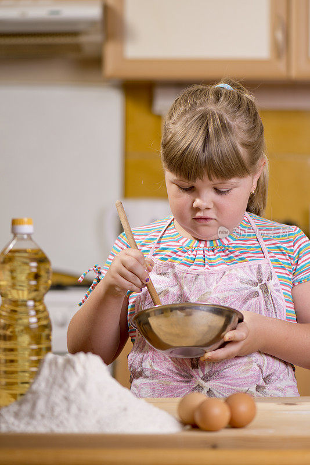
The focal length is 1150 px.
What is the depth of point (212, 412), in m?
1.606
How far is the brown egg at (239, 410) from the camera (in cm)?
164.1
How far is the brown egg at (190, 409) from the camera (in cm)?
166.6
